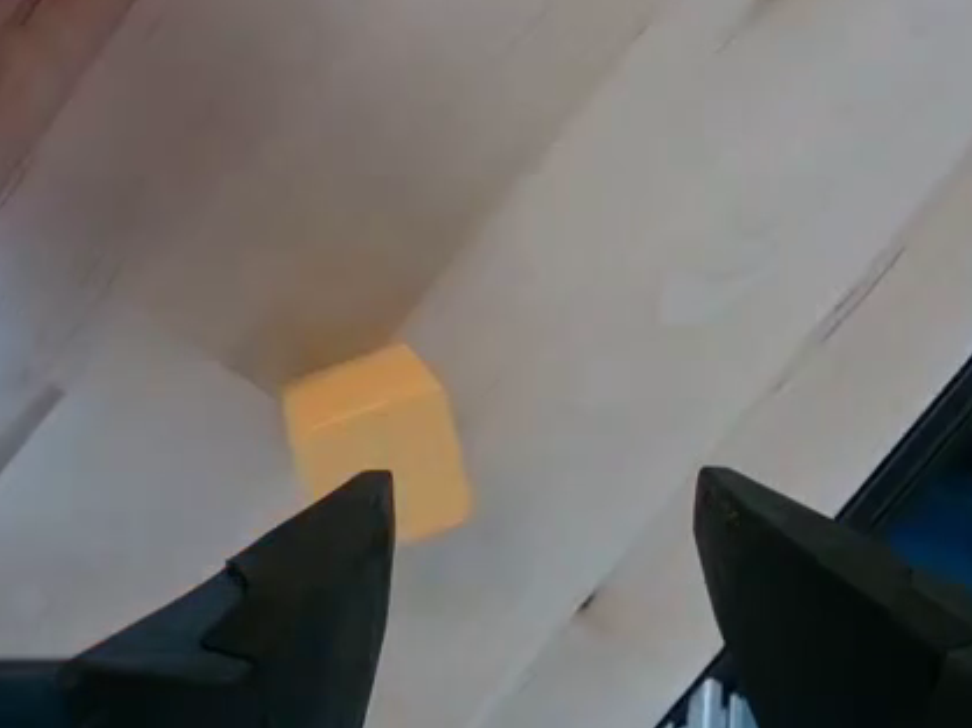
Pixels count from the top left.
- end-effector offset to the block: Left 3.1 centimetres; up 0.3 centimetres; forward 2.6 centimetres.
